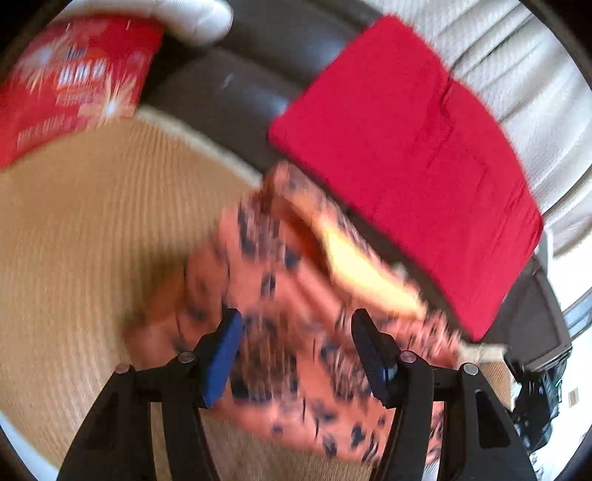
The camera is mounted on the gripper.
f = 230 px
In three-dimensional space, how far apart are the point at [221, 66] and the red cushion at [407, 148]?
a. 63 cm b. 40 cm
Answer: b
I want the depth gap: how far behind the point at [413, 376] is the red cushion at [407, 148]?
a. 20 cm b. 49 cm c. 31 cm d. 12 cm
Answer: c
Checking: how far is the point at [394, 89] from my camera right now?
a. 21 cm b. 13 cm c. 34 cm
Answer: c
What is the distance between the camera and the point at [225, 90]?
a. 135 cm b. 33 cm c. 274 cm d. 66 cm
Answer: b
If I'm looking through this camera, how far away is the point at [397, 384]?
a. 27 cm b. 3 cm c. 14 cm d. 7 cm
Answer: d
Estimate the camera's range to the point at [249, 186].
a. 19 cm b. 33 cm c. 11 cm d. 57 cm
Answer: b
Please tell me the depth of the point at [365, 69] as seen from the camera.
a. 221 cm b. 117 cm c. 62 cm d. 33 cm
Answer: d
